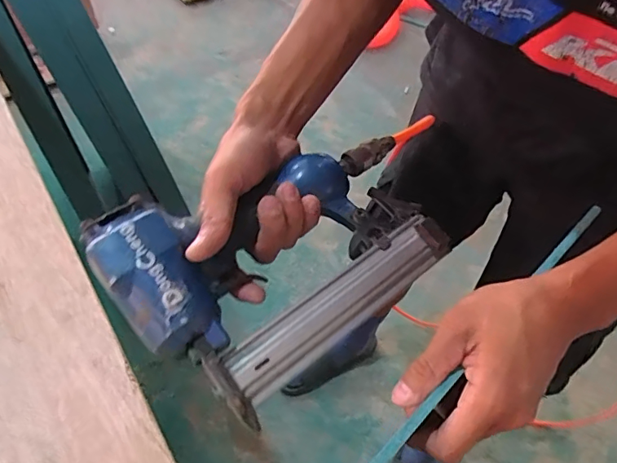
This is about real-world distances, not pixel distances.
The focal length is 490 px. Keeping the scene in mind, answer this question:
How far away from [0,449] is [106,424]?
2.55 inches

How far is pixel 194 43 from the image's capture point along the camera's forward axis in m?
1.83

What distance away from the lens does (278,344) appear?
32.3 centimetres

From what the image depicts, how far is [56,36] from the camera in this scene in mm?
803

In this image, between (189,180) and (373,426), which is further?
(189,180)

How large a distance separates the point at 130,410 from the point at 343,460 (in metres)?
0.84

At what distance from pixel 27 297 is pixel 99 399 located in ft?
0.35

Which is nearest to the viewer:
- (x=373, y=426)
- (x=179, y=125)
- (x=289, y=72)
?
(x=289, y=72)

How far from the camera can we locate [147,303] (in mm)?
308

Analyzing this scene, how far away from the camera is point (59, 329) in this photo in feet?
1.20

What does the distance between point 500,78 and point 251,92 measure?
0.833 ft

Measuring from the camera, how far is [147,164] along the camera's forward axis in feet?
3.15

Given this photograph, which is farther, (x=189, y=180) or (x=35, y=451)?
(x=189, y=180)

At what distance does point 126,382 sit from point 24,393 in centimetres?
6.8

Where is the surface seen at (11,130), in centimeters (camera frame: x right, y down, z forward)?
(-29.5, -10.1, 47.8)

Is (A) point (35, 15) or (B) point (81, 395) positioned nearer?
(B) point (81, 395)

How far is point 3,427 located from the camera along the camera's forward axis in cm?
32.2

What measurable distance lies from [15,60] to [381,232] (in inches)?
27.91

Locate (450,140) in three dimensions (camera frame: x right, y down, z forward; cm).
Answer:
(17.3, -11.1, 59.2)

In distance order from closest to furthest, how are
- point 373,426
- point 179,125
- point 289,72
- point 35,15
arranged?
point 289,72
point 35,15
point 373,426
point 179,125

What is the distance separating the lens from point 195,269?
33.3cm

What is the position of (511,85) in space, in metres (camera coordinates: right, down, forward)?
(0.198, -0.143, 0.473)

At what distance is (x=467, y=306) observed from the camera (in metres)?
0.32
